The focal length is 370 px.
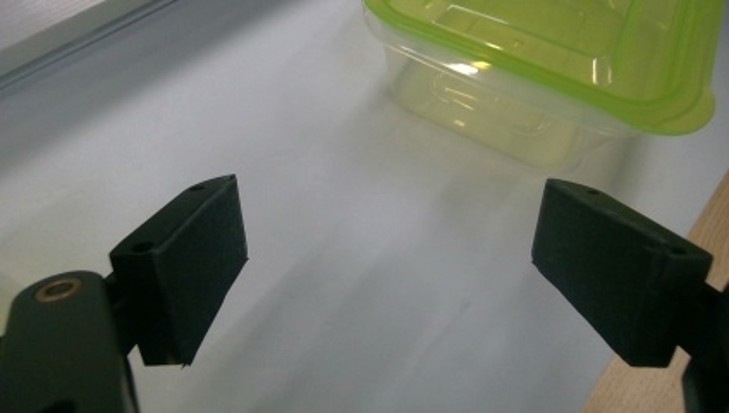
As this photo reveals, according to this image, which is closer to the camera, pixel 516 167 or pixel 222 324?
pixel 222 324

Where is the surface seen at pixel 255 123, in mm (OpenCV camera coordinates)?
(-47, -36, 161)

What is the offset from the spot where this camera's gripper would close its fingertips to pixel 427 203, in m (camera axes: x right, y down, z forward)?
(0.015, -0.003, 0.034)

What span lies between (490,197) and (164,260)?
0.119 m

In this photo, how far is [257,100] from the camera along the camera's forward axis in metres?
0.167

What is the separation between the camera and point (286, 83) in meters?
0.172

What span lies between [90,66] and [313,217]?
133mm

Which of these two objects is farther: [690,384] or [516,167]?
[516,167]

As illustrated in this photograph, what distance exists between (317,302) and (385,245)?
3.2 cm

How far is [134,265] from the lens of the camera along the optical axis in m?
0.068

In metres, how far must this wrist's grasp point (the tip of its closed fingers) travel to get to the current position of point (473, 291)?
0.044

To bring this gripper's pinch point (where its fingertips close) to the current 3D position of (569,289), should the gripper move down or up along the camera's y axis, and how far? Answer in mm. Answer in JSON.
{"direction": "down", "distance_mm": 18}

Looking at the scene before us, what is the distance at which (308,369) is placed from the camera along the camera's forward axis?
11.6 centimetres

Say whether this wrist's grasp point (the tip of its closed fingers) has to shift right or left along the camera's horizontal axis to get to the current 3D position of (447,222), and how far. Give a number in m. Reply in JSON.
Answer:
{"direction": "right", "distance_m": 0.022}

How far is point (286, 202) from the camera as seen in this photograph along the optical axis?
5.67 inches

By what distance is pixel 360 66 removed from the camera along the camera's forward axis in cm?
17.9

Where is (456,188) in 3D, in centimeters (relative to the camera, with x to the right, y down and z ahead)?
(3.7, -0.7, 15.0)

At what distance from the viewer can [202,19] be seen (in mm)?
191

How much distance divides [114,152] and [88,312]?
115mm

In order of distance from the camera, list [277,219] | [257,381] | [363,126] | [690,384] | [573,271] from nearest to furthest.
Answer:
1. [690,384]
2. [573,271]
3. [257,381]
4. [277,219]
5. [363,126]

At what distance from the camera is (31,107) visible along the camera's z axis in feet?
0.528

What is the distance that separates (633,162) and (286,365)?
0.529 ft

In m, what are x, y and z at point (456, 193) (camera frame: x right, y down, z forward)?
(0.036, -0.005, 0.148)

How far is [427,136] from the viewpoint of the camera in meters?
0.161

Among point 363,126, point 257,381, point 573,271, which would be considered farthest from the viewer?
point 363,126

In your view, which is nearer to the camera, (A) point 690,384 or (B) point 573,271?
(A) point 690,384
